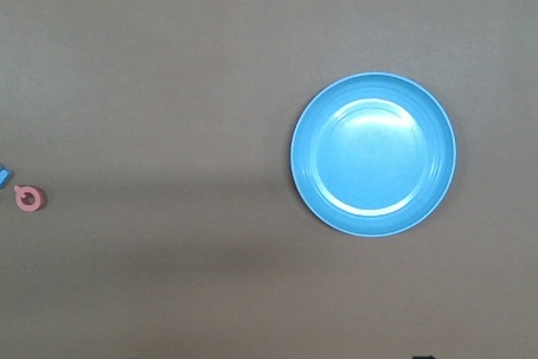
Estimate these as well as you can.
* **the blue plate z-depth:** 22.4 inches.
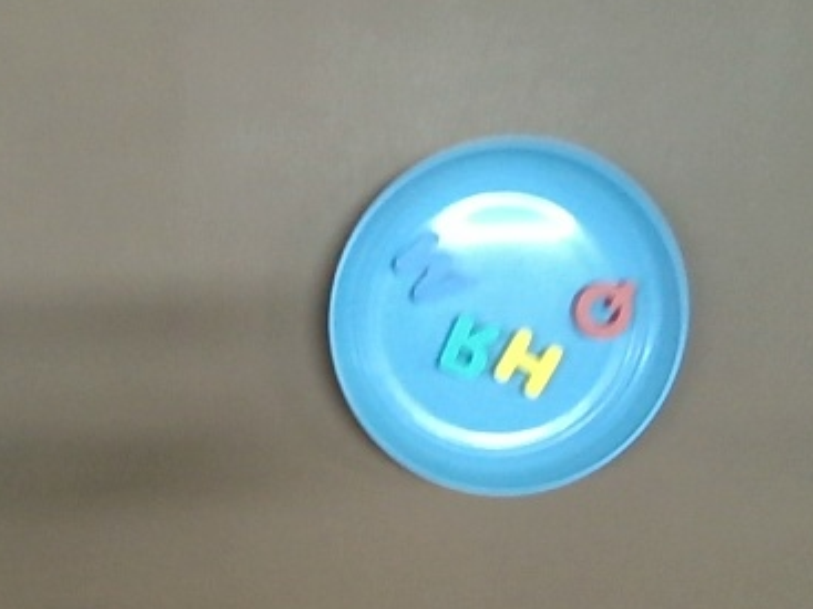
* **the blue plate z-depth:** 19.4 inches.
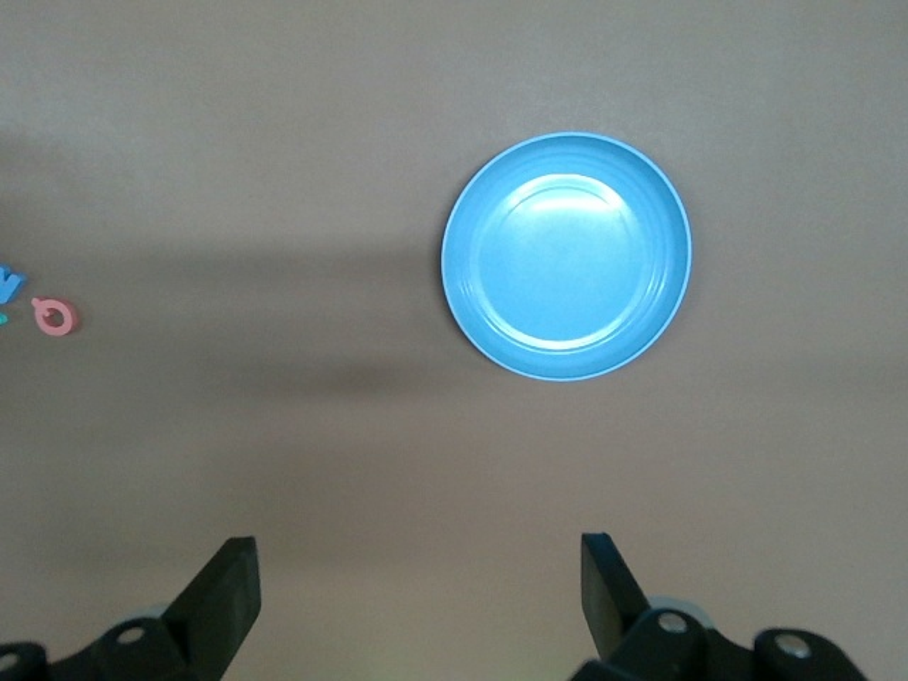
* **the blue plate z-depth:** 17.8 inches.
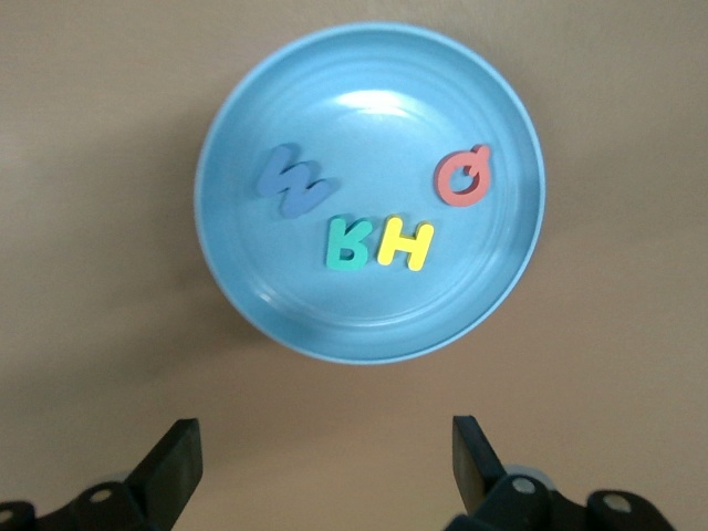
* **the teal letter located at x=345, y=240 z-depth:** 10.5 inches.
